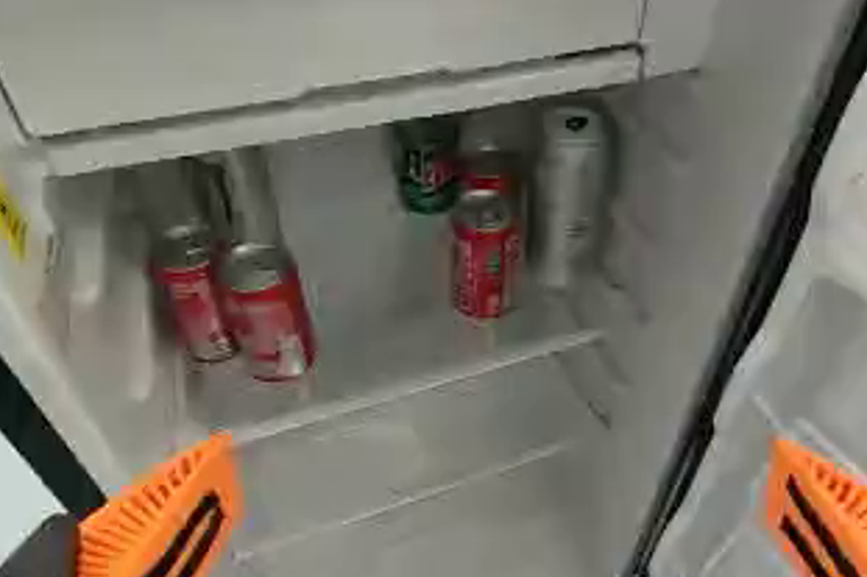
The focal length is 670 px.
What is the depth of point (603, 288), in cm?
62.6
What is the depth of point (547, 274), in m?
0.620
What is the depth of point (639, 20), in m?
0.398
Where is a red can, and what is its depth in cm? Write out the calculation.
Pixel: (263, 291)
Edges: (248, 242), (284, 377)
Size in the image = √((284 − 248)² + (377 − 242)²) = 140 px
Physical size ≈ 10.7 cm
Distance = focal length × physical size ÷ size in the image = 670 × 10.7 ÷ 140 = 51.2 cm
